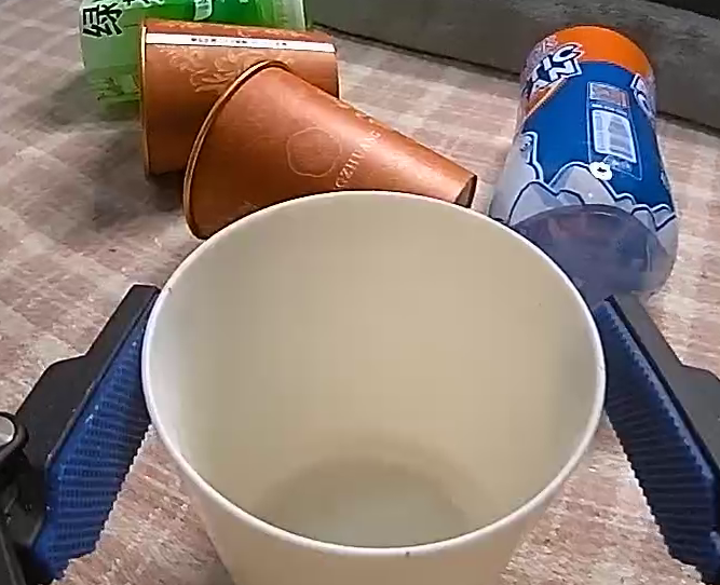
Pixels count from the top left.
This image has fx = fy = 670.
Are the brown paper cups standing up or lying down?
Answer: They are lying on their sides.
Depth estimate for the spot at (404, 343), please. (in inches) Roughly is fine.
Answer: 6
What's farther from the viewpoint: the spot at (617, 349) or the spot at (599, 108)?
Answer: spot at (599, 108)
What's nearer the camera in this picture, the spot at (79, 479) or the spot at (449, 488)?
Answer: spot at (79, 479)
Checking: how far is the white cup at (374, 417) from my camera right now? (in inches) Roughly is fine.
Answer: 6
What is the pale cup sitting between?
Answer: the two blue gripper pads
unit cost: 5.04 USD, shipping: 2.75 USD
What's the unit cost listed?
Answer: The unit cost is 5.04 USD.
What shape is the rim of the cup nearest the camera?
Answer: round
